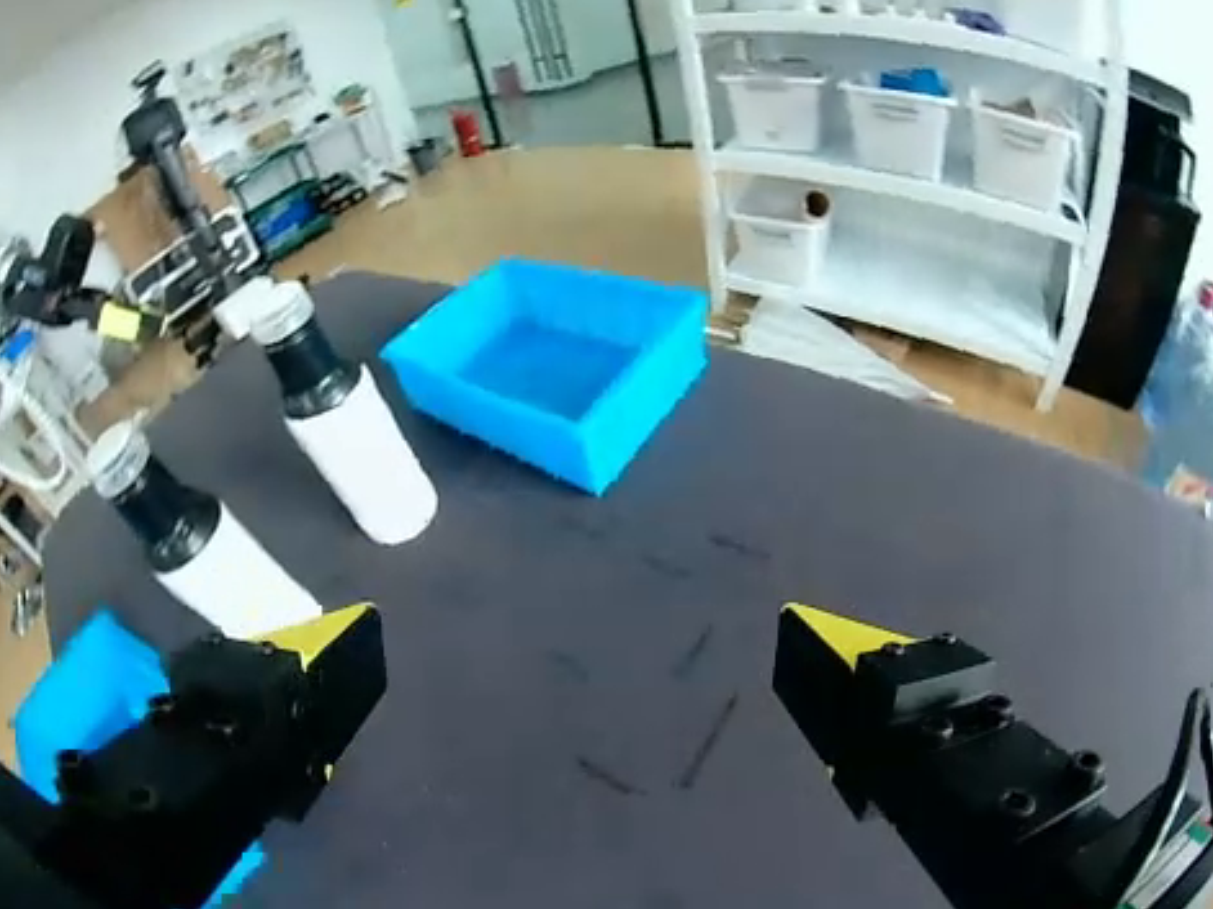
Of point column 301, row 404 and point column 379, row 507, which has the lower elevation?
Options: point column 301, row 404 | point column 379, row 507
point column 379, row 507
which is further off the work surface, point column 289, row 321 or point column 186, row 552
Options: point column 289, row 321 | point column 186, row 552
point column 289, row 321
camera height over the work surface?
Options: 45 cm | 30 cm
30 cm
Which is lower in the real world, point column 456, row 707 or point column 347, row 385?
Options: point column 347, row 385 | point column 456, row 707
point column 456, row 707
